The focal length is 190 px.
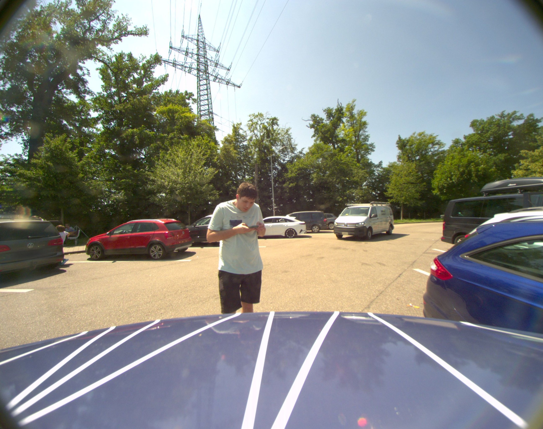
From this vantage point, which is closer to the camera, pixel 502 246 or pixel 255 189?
pixel 502 246

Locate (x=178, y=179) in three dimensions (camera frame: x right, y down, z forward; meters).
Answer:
(-7.83, -3.08, 15.81)

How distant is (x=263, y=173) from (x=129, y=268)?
23646mm

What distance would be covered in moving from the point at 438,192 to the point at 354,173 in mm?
11330

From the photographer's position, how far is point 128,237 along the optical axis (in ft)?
22.8

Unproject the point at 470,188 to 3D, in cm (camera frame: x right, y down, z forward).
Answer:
(2473, -348, 2381)

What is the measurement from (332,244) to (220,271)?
29.5ft

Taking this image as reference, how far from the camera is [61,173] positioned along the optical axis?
39.1 feet

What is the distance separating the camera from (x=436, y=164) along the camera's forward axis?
39.9 metres

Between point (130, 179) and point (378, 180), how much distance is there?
37734 millimetres

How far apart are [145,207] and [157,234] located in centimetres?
1661

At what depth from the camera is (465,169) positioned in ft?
78.0

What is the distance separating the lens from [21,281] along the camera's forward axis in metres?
5.30

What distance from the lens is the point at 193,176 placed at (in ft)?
55.9

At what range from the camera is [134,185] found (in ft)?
68.2

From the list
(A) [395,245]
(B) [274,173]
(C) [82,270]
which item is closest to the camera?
(C) [82,270]

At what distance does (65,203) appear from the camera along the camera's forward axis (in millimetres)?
12106

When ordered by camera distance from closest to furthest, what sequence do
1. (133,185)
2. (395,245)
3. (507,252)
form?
(507,252)
(395,245)
(133,185)

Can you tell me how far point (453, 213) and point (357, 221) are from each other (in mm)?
3956

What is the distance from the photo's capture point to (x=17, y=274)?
486 centimetres

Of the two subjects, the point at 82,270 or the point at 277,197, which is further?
the point at 277,197

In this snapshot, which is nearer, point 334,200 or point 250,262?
point 250,262

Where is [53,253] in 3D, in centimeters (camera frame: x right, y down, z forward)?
(-649, 108, 565)
